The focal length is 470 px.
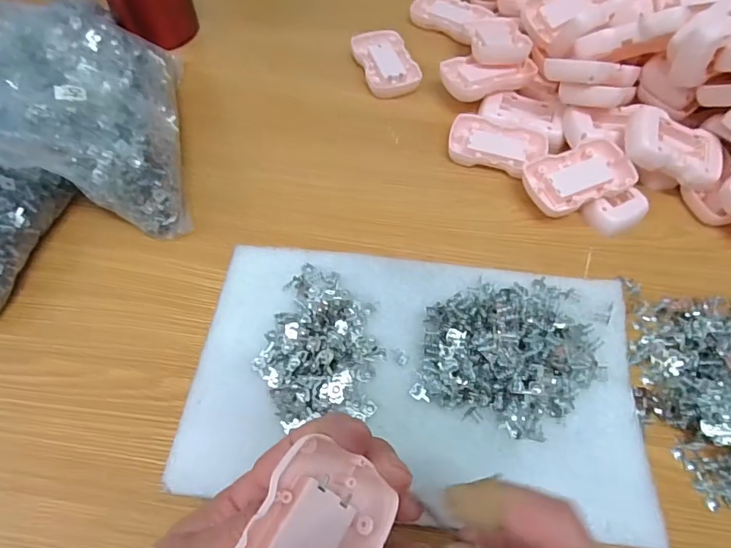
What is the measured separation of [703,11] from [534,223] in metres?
0.21

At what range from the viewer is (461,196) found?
1.385ft

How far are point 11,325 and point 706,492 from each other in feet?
1.64

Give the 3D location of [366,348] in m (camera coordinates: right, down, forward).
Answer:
(0.000, 0.053, 0.335)

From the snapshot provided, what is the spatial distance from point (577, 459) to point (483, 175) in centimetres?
24.9

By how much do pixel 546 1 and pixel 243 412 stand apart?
1.596 feet

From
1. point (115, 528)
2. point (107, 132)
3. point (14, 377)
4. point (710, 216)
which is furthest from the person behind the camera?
point (710, 216)

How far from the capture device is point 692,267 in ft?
1.34

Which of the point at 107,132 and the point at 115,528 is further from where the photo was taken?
the point at 107,132

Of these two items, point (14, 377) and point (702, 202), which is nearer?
point (14, 377)

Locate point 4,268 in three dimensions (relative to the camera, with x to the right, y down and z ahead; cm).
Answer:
(-26.5, -0.4, 34.6)

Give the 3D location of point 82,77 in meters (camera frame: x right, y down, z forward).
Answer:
(-0.236, -0.164, 0.399)

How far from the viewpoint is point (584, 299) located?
0.36m

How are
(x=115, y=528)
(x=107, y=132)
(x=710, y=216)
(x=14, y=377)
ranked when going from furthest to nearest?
(x=710, y=216)
(x=107, y=132)
(x=14, y=377)
(x=115, y=528)

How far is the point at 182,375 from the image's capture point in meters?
0.34

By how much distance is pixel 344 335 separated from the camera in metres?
0.33

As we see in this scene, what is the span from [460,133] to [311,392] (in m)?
0.28

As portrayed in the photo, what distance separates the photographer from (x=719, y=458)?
0.31 m

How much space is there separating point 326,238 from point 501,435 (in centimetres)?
20.2

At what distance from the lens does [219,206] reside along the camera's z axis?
40.5 cm

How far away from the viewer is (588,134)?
42.7cm

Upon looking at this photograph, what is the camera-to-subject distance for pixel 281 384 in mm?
316

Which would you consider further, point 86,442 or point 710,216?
point 710,216
